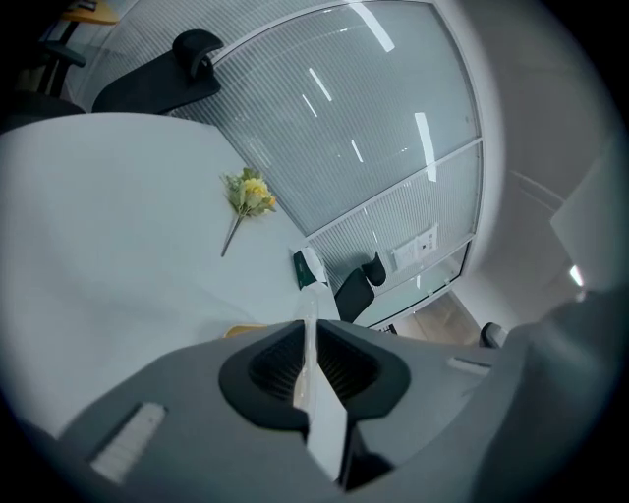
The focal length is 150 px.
Camera-wise, pixel (201, 139) or pixel (345, 256), which is closer?
Options: pixel (345, 256) | pixel (201, 139)
pixel (201, 139)

Is pixel (266, 142) or is pixel (422, 319) the farther one from the camera?
Options: pixel (266, 142) | pixel (422, 319)
pixel (422, 319)

Could you work out the distance between pixel (435, 160) and pixel (345, 256)?
Options: 2.752 m | 1.608 m | 0.939 m | 0.548 m
0.939 m

Checking: how far is pixel (294, 123) from my camera right now?
Options: 1.776 m | 0.564 m | 1.001 m
0.564 m

Tell me the distance from the viewpoint to pixel (435, 160).
Options: 0.727 m | 0.243 m | 1.258 m | 0.420 m
0.727 m

Is it more than 1 m from the camera to pixel (385, 139)?
Options: No | Yes
No

Tell me how far it is between pixel (422, 319) and pixel (385, 139).
Options: 13.879 m | 9.310 m | 6.244 m | 20.692 m
6.244 m

